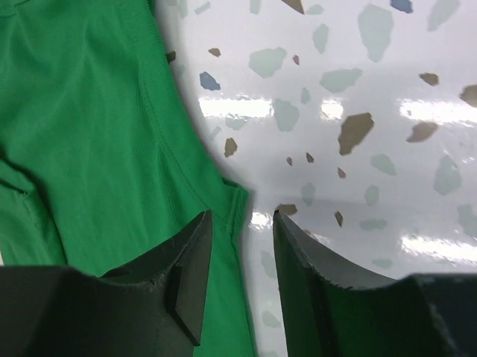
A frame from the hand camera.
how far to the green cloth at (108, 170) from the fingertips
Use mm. 128
